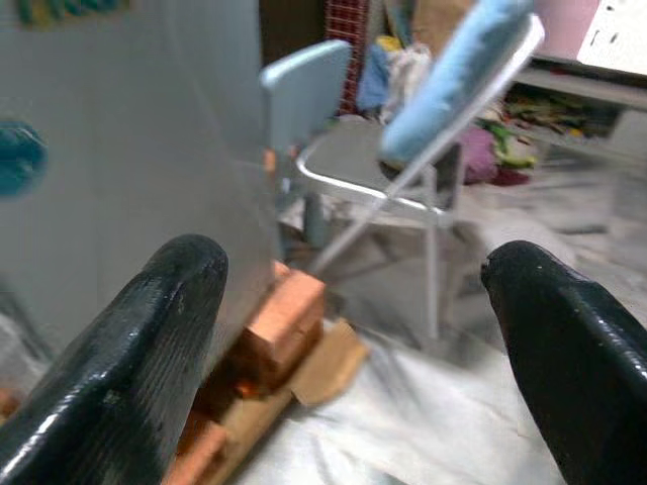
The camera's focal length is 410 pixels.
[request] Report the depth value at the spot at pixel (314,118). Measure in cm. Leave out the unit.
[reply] 97.4
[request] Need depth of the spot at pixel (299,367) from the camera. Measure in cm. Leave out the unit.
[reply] 93.0
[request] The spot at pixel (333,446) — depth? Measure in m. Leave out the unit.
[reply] 0.836
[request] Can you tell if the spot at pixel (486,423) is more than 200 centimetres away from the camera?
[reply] no
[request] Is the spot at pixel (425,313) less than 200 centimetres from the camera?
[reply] yes
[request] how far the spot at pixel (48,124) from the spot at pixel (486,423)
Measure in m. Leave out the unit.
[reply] 0.945
